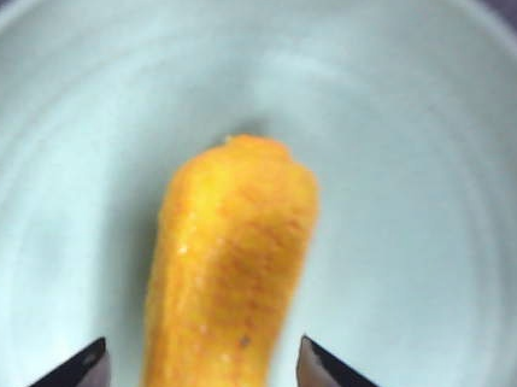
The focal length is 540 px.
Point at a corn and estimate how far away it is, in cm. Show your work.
Position in the image: (225, 320)
Opposite edges: (144, 325), (272, 357)
Size in pixels = √((272 - 144)² + (357 - 325)²) = 132 px
Real size ≈ 3.4 cm
Distance = focal length · real size / size in pixels = 540 · 3.4 / 132 = 13.9 cm
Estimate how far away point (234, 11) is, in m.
0.15
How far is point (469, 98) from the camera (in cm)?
16.0
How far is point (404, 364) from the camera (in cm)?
18.0
